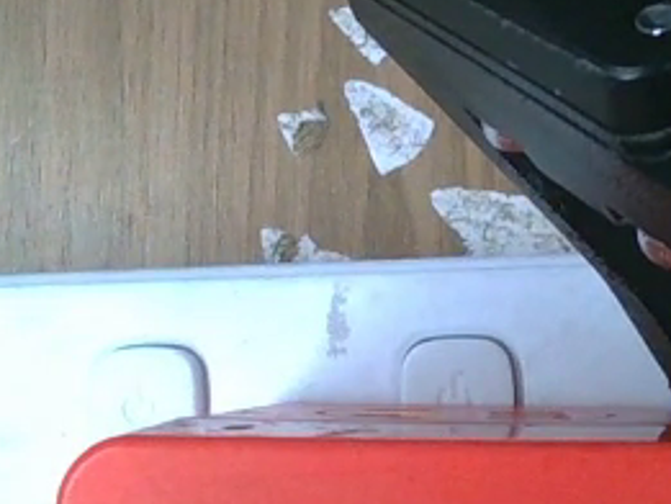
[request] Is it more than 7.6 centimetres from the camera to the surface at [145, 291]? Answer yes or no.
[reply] yes
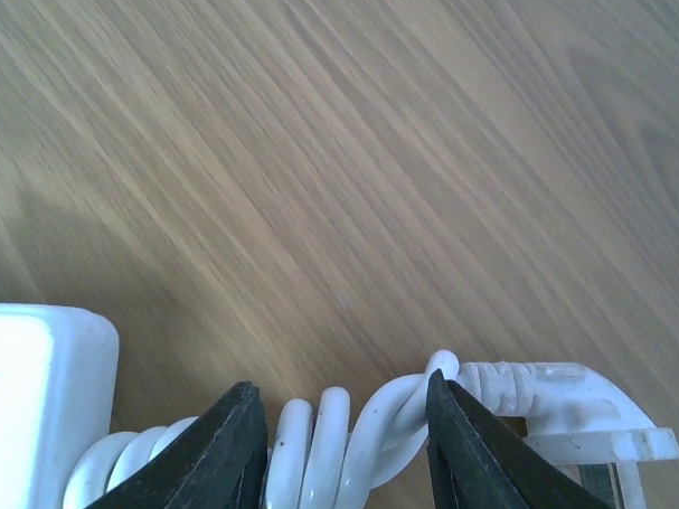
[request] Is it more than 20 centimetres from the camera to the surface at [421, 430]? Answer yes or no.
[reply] no
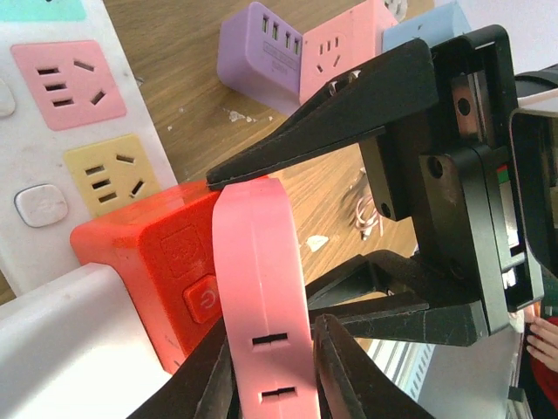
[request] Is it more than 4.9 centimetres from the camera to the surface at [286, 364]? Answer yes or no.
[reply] yes
